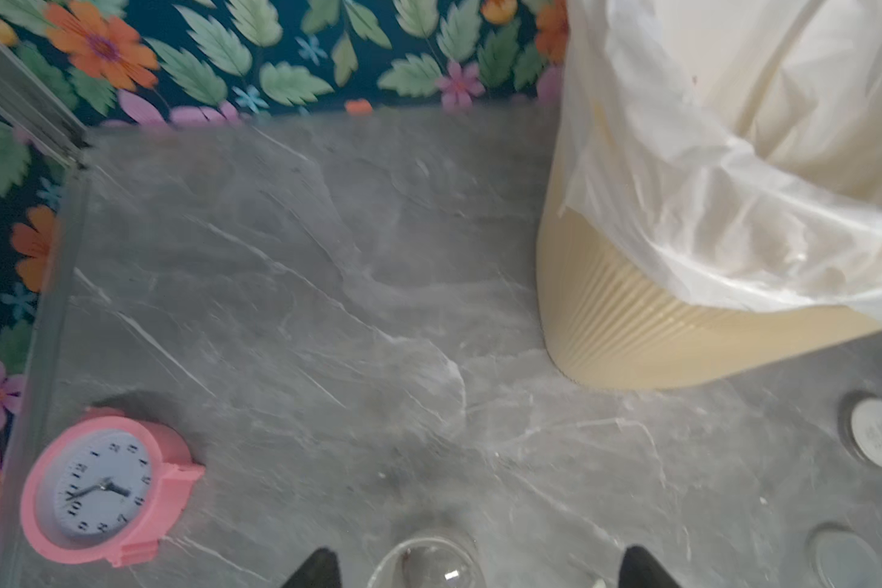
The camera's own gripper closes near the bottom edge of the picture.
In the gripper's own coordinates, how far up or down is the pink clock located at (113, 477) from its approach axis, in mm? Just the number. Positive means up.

-160

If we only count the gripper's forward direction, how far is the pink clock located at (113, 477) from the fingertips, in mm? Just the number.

188

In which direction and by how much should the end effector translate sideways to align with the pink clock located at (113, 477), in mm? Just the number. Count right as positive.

-309

